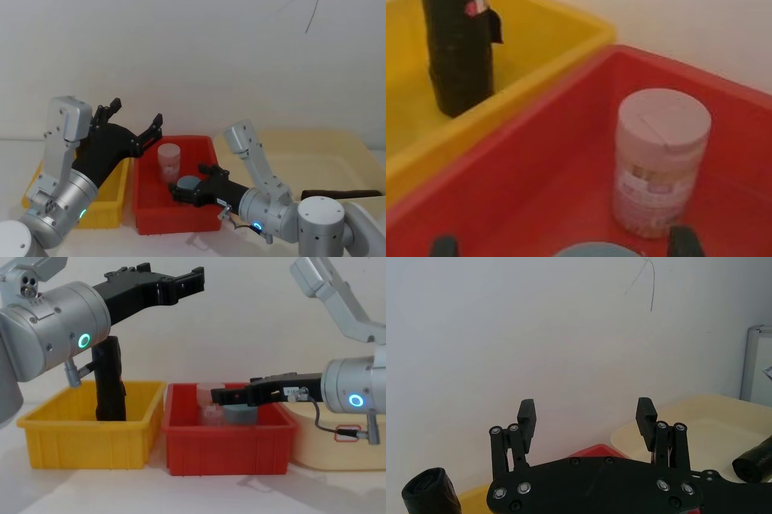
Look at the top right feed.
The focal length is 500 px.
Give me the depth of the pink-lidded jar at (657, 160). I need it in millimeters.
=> 261mm from the camera.
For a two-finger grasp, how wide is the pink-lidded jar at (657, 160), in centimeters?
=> It's about 4.6cm across.
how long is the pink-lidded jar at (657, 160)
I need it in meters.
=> Around 0.088m long.
